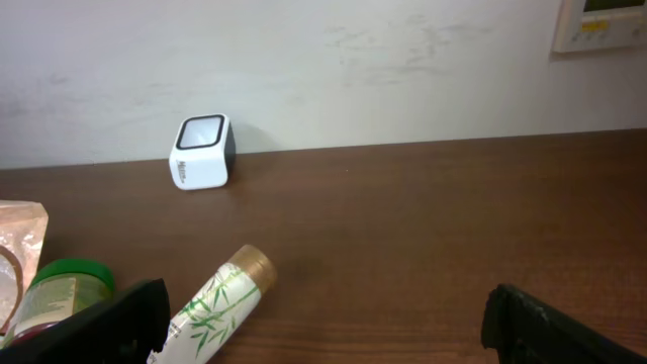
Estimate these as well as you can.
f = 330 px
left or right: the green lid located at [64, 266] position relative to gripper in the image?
left
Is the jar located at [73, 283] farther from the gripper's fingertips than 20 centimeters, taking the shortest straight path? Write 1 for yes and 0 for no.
1
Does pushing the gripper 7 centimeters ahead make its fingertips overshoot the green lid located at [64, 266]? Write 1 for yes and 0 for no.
0
